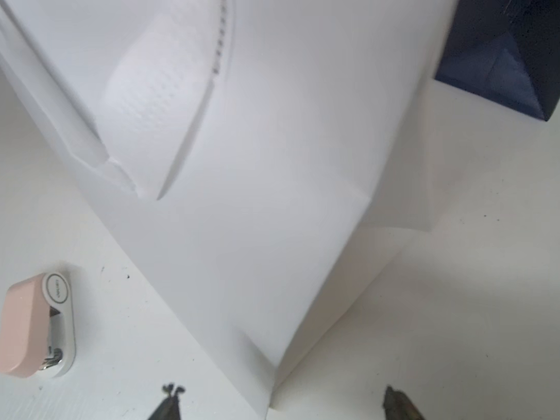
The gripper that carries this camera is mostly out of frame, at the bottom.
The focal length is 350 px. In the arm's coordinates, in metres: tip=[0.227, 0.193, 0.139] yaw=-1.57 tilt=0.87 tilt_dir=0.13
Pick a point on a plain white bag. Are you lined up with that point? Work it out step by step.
Plain white bag: at (213, 53)
Going straight down, the gripper lands at: (310, 395)
Offset right in the image ≈ -0.006 m
Offset up in the image ≈ 0.068 m
Image right, in the arm's axes = (cos(yaw), sin(yaw)) = (cos(-1.57), sin(-1.57)) = (0.001, -1.000)
Image up, in the arm's axes = (-sin(yaw), cos(yaw)) = (1.000, 0.001)
Move = offset right × image right + offset up × image up = -0.006 × (0.001, -1.000) + 0.068 × (1.000, 0.001) = (0.068, 0.006) m
Target = tip + move = (0.227, 0.193) + (0.068, 0.006) = (0.295, 0.199) m
Length of the move = √(0.068² + 0.006²) = 0.068 m
Lined up (within 0.02 m)? 0.068 ≥ 0.02, so no
